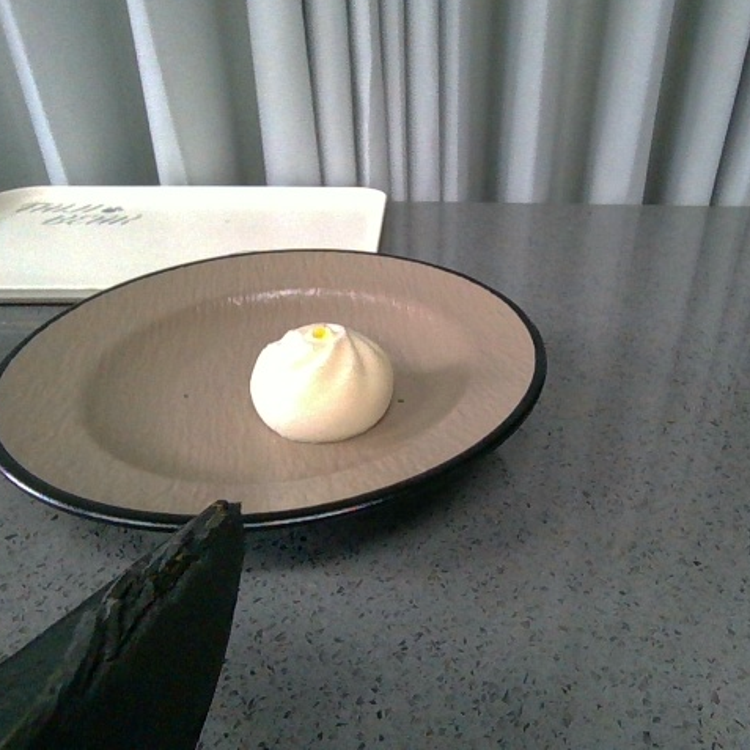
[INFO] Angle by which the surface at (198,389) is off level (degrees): 8
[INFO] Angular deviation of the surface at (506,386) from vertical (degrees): 71
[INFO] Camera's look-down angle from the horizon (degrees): 29
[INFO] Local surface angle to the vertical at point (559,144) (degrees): 2
